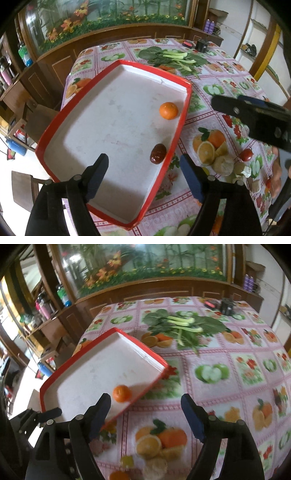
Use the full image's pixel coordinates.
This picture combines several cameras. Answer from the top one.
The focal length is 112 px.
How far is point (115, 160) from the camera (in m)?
0.16
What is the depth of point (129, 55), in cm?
33.2
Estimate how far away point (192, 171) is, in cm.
8.2
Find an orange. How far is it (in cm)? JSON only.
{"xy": [168, 112], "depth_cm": 18.4}
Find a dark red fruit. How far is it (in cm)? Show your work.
Location: (158, 154)
Edges: (153, 163), (163, 144)
Size in the image = √((163 - 153)² + (163 - 144)²) = 21 px
Physical size ≈ 3.1 cm
Depth = focal length × physical size / size in the image = 112 × 3.1 / 21 = 16.5 cm
